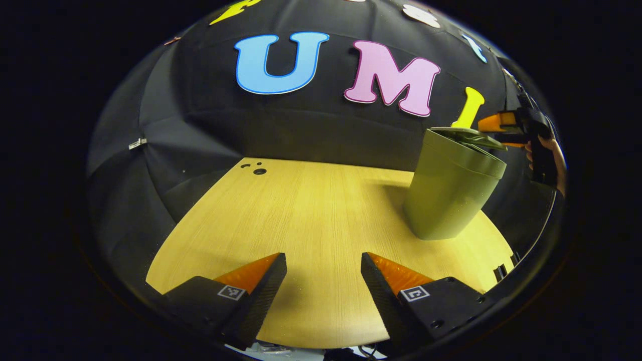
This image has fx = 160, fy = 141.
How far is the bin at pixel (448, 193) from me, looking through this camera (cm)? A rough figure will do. ~27 centimetres
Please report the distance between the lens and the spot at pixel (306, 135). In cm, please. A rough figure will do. ~60 centimetres
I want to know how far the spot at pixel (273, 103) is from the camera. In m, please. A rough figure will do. ~0.50 metres
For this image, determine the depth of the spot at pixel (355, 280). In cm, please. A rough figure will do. ~27 centimetres
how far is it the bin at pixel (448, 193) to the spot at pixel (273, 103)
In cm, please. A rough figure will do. ~62 centimetres
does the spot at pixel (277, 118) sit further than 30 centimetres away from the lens yes
